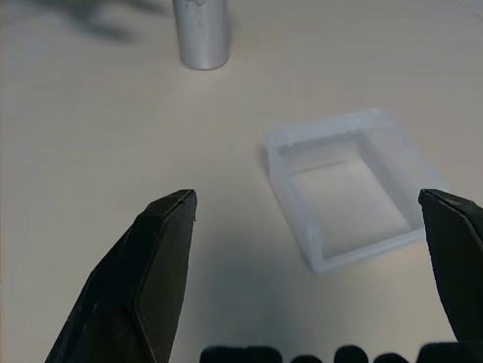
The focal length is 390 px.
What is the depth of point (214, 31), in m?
0.384
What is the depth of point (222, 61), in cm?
40.2
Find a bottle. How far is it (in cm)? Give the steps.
Position in the image: (199, 11)
Edges: (174, 9), (227, 4)
Apparent size = sqrt((227 - 174)^2 + (9 - 4)^2) = 53 px
True size ≈ 5.1 cm
Depth = focal length * true size / apparent size = 390 * 5.1 / 53 = 37.5 cm
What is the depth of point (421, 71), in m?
0.419
